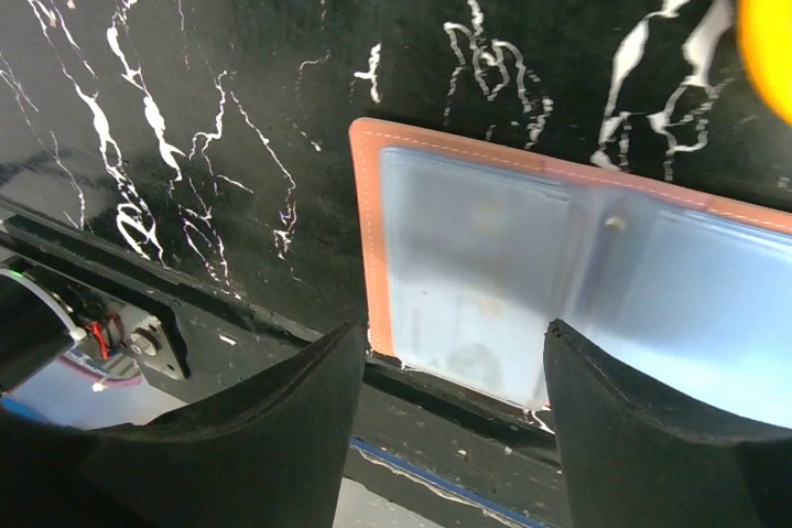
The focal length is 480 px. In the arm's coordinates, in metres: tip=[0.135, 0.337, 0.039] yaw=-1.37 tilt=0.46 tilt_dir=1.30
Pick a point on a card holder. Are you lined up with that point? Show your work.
Card holder: at (750, 300)
Spot straight below the gripper: (471, 297)
Offset right in the picture ≈ 0.077 m
Offset up in the picture ≈ 0.024 m
Picture right, in the arm's axes = (cos(yaw), sin(yaw)) = (cos(-1.37), sin(-1.37)) = (0.199, -0.980)
Picture up, in the arm's axes = (-sin(yaw), cos(yaw)) = (0.980, 0.199)
Move = offset right · picture right + offset up · picture up = 0.077 · (0.199, -0.980) + 0.024 · (0.980, 0.199) = (0.039, -0.071) m
New position = tip + move = (0.135, 0.337) + (0.039, -0.071) = (0.174, 0.266) m
Length of the move = √(0.039² + (-0.071)²) = 0.081 m
Lined up (within 0.02 m)? 0.081 ≥ 0.02, so no
